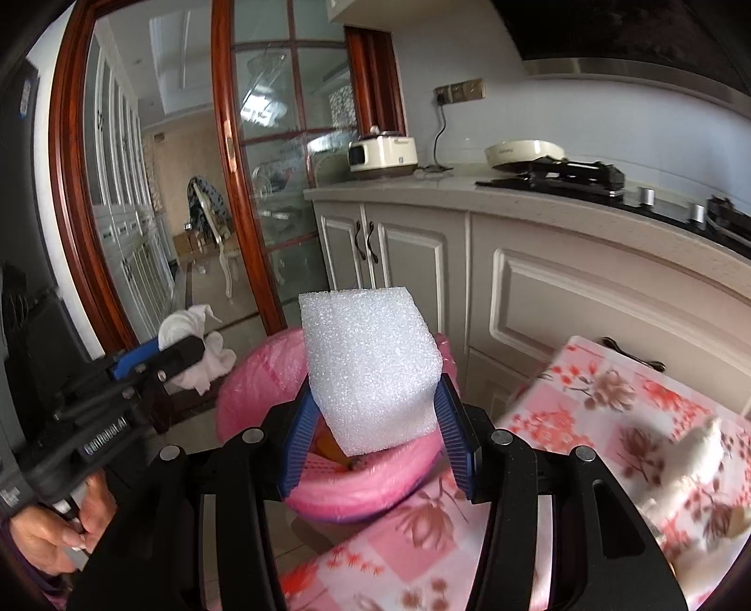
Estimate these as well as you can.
Question: Planning a pinch grasp on the sponge at (374, 357): how wide is it?
Answer: 5.7 cm.

Question: What's farther from the viewpoint: the white plastic bag at (217, 361) or the sponge at (374, 357)?
Answer: The white plastic bag.

Question: How far is the pink floral cloth at (416, 559) from the sponge at (374, 357)?
Answer: 19.6 cm.

Question: Looking at this photo, what's the depth of the pink floral cloth at (416, 559)?
Answer: 17.3 cm.

